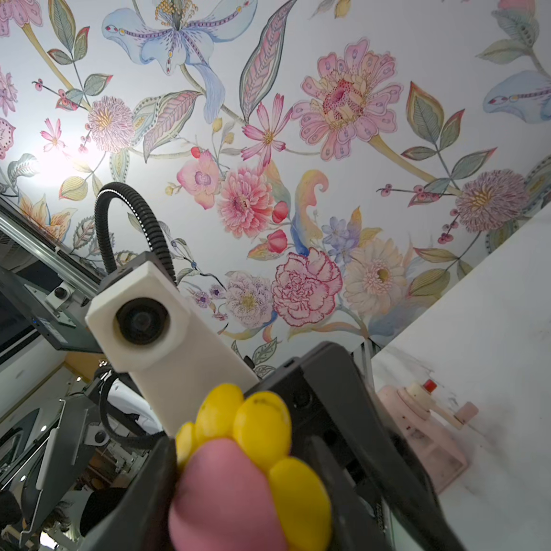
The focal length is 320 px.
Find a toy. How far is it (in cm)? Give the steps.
Pixel: (238, 496)
Edge pixels: (179, 479), (319, 479)
Span in pixels = 319 − 179 = 140 px
Actual span ≈ 3.3 cm
Depth = focal length × actual span ÷ span in pixels = 320 × 3.3 ÷ 140 = 7.5 cm
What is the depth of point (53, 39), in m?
0.571
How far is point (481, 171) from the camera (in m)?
0.467
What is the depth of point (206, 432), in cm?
8.7
